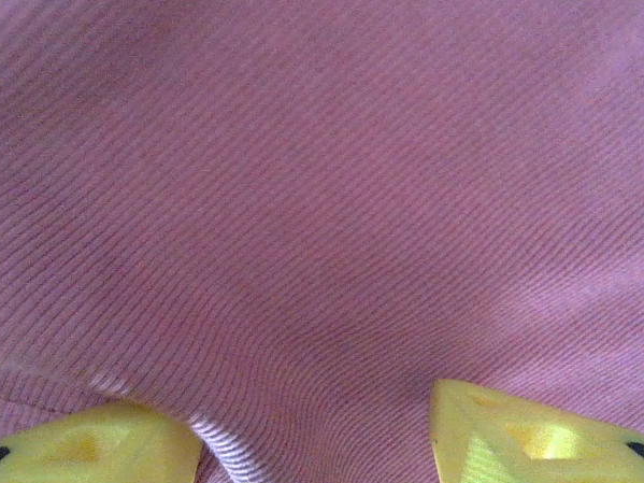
Prompt: In three-dimensional space, how far apart are pixel (19, 153) and pixel (87, 138)?
Response: 10mm

Prompt: What's the straight distance from pixel (243, 349) over to pixel (210, 169)?
(A) 10mm (B) 18mm (C) 35mm
Response: C

Prompt: Tell me if pixel (105, 51) is beyond 28mm from the camera.
(A) Yes (B) No
Response: A

Prompt: Which has more distance from the camera: pixel (19, 153) or pixel (564, 226)?
(A) pixel (564, 226) (B) pixel (19, 153)
Response: A

Prompt: Looking at this photo, what's the depth of pixel (628, 146)?
(A) 83mm (B) 139mm
Response: A

Prompt: Distance of pixel (243, 349) from the lens?
(A) 83mm (B) 41mm (C) 169mm
Response: A

Prompt: how far away is pixel (87, 138) from the camera in this shot
(A) 68mm (B) 36mm (C) 19mm
Response: A

